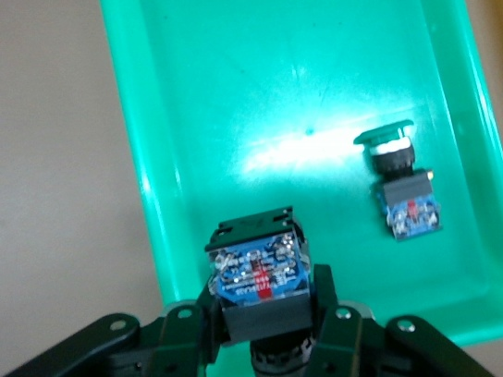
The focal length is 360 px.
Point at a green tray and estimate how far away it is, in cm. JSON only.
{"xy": [263, 48], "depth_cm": 27.7}
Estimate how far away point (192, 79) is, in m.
0.277
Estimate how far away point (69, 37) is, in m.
0.280
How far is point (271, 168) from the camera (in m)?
0.273
